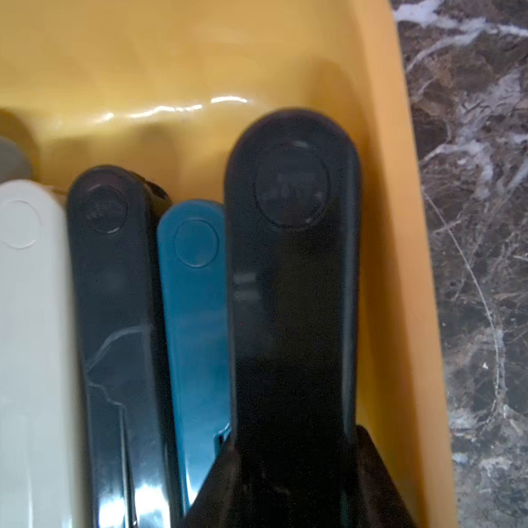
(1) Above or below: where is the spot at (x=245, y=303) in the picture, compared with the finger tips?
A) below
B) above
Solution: B
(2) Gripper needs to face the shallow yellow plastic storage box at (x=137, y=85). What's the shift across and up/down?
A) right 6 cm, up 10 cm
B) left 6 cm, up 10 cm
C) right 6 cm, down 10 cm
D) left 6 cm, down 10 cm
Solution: B
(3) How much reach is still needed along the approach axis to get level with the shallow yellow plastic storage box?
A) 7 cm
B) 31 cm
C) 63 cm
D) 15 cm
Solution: A
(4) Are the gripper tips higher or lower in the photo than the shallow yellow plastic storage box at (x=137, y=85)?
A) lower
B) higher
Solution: A
